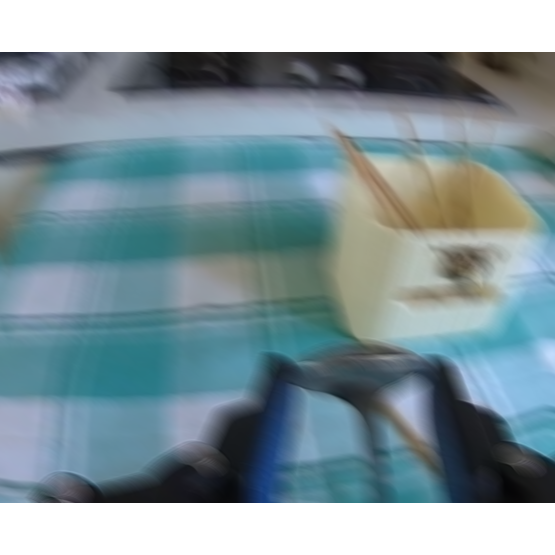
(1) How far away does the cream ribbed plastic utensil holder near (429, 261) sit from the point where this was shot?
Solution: 34.0 centimetres, roughly.
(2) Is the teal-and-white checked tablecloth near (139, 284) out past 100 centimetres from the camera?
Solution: No
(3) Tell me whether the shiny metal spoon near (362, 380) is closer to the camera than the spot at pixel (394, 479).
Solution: Yes
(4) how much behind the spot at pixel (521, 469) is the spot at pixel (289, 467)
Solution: The spot at pixel (289, 467) is 24.5 centimetres farther back.
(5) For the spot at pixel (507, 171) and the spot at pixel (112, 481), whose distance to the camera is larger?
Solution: That would be the spot at pixel (507, 171).
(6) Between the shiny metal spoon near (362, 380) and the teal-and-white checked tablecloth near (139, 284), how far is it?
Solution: Somewhere around 36.4 centimetres.
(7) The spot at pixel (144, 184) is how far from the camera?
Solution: Somewhere near 59.4 centimetres.
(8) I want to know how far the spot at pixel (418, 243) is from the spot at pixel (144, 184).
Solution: Close to 40.3 centimetres.
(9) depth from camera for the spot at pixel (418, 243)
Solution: Its depth is about 32.7 centimetres.
